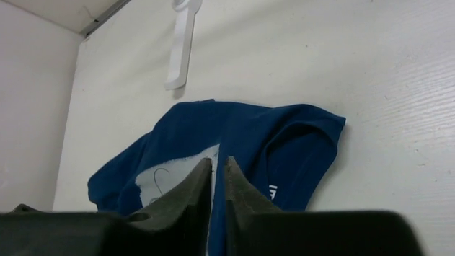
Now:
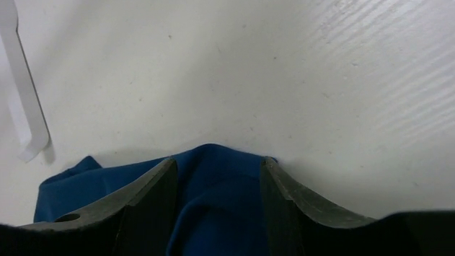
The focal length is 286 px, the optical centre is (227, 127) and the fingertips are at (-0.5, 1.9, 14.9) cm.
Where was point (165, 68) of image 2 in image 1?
[295, 61]
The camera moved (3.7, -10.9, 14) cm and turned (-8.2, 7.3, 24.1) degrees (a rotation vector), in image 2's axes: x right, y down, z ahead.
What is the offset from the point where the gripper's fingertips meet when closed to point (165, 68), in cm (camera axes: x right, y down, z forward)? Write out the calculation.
Match in image 1: (295, 61)
Lens distortion: small
Without the rotation = (295, 61) rotated by (8.2, -7.3, -24.1) degrees = (218, 3)
Parallax in y = 3 - 68 = -65 px
Pixels from centre = 3 - 127 = -124 px
Depth = (focal length × move down - pixels from centre × move ahead) / parallax = (286 × (-10.9) - (-124) × 14) / (-65) = (-3117.4 - (-1736)) / (-65) = -1381.4 / (-65) = 21.3 cm
Right of the camera = (x - centre x) × depth / focal length = (165 - 227) × 21.3 / 286 = -4.6 cm
Down from the camera = (y - centre y) × depth / focal length = (68 - 127) × 21.3 / 286 = -4.4 cm
Offset = (right, down, depth) - fingertips = (-4.6, -4.4, 21.3) - (-0.5, 1.9, 14.9) = (-4.1, -6.3, 6.4) cm
Is that point where the fingertips would close? no
